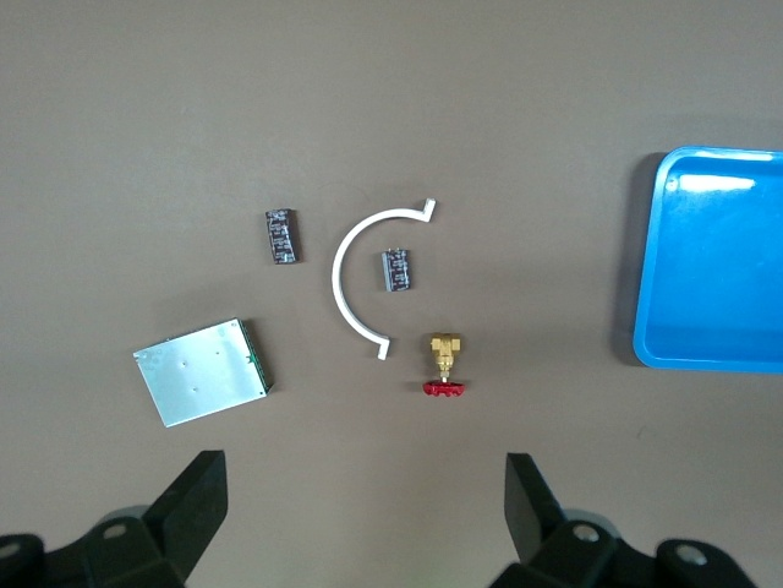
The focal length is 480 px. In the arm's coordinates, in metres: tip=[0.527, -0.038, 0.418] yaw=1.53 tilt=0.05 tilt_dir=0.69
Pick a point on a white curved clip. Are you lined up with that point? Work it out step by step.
White curved clip: pixel (398, 213)
Spot straight below the gripper: (375, 307)
Error right in the image ≈ 0.028 m
Error up in the image ≈ 0.111 m
Image right, in the arm's axes = (cos(yaw), sin(yaw)) = (cos(1.53), sin(1.53)) = (0.041, 0.999)
Image up, in the arm's axes = (-sin(yaw), cos(yaw)) = (-0.999, 0.041)
Move = error right × image right + error up × image up = 0.028 × (0.041, 0.999) + 0.111 × (-0.999, 0.041) = (-0.110, 0.033) m
Target = tip + move = (0.527, -0.038) + (-0.110, 0.033) = (0.417, -0.005) m
Length of the move = √((-0.110)² + 0.033²) = 0.115 m
Lined up (within 0.02 m)? 0.115 ≥ 0.02, so no
